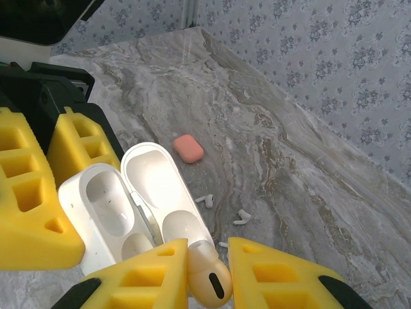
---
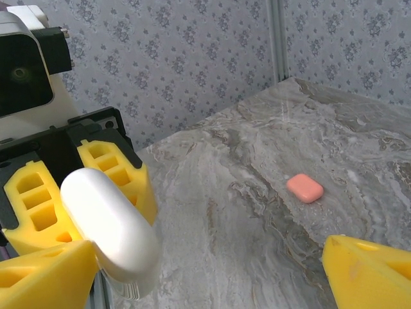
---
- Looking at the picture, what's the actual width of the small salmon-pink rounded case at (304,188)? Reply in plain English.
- To fit around the small salmon-pink rounded case at (304,188), the fingers should spread 57 mm.
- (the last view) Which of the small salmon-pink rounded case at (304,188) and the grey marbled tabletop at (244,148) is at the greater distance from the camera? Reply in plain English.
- In terms of distance to the camera, between the small salmon-pink rounded case at (304,188) and the grey marbled tabletop at (244,148) the larger belongs to the grey marbled tabletop.
